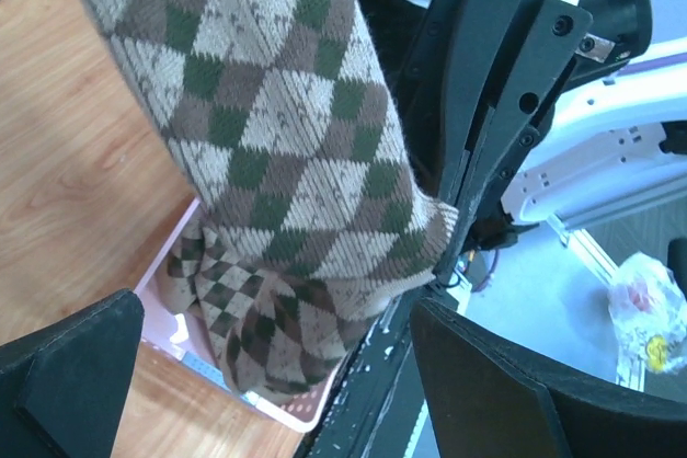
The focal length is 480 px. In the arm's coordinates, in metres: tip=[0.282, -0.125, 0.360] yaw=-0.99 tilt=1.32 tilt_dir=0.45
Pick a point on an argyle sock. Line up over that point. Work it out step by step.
Argyle sock: pixel (316, 236)
Spot straight below the gripper: (99, 394)
Error right in the picture ≈ 0.008 m
Error up in the picture ≈ 0.018 m
Picture right, in the arm's axes = (cos(yaw), sin(yaw)) = (cos(-0.99), sin(-0.99)) = (0.549, -0.836)
Picture up, in the arm's axes = (-sin(yaw), cos(yaw)) = (0.836, 0.549)
Move = error right * picture right + error up * picture up = 0.008 * (0.549, -0.836) + 0.018 * (0.836, 0.549) = (0.019, 0.003) m
New position = tip + move = (0.282, -0.125) + (0.019, 0.003) = (0.301, -0.122) m
Length of the move = sqrt(0.019^2 + 0.003^2) = 0.019 m
Lined up to begin with (within 0.02 m)? 0.019 < 0.02, so yes
